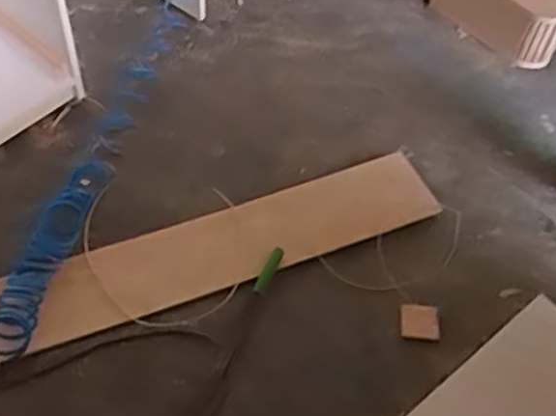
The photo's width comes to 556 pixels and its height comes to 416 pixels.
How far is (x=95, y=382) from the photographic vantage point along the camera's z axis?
50.63 inches

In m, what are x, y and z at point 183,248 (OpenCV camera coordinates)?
(-0.200, 0.086, 1.479)

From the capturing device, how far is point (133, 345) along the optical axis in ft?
4.361

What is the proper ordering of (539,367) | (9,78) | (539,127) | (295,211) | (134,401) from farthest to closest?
1. (539,127)
2. (9,78)
3. (295,211)
4. (539,367)
5. (134,401)

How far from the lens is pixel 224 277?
1.424 metres

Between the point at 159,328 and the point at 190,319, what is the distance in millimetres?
62

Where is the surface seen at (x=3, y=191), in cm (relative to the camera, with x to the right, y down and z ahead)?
(-59.7, -3.6, 149.8)

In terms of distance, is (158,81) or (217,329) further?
(158,81)

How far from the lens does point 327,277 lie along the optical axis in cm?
144.3

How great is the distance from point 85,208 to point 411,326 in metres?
0.705

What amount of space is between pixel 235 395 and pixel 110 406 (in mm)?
227

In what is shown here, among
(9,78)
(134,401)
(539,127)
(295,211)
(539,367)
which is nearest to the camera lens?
(134,401)

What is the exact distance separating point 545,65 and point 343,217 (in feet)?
2.927

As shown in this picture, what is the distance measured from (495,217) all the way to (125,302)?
83.8 cm

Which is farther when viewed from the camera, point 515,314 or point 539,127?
point 539,127

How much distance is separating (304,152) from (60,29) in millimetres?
625

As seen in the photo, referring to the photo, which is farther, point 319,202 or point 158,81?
point 158,81

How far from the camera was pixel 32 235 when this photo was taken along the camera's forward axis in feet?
4.542

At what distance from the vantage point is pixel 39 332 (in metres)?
1.310

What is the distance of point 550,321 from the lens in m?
1.476

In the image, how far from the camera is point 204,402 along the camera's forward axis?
50.45 inches

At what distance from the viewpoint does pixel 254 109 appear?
180.5 centimetres

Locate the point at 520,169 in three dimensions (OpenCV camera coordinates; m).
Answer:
(0.567, -0.091, 1.705)
